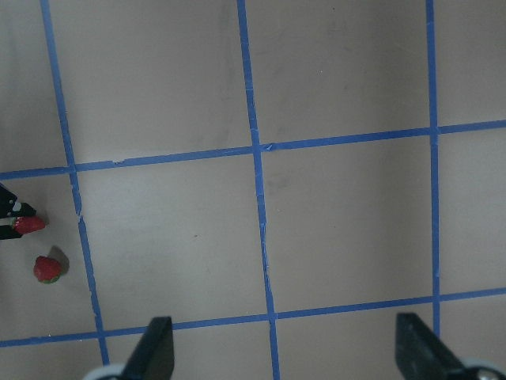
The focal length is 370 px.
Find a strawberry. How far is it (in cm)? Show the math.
Pixel: (48, 268)
Edges: (43, 282), (51, 258)
Apparent size = √((51 - 43)² + (282 - 258)²) = 25 px
Physical size ≈ 3.2 cm
Distance from the camera = focal length × physical size / apparent size = 370 × 3.2 / 25 = 47.4 cm
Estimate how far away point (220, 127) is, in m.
0.477
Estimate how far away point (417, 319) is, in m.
0.137
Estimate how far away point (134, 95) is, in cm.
46.8
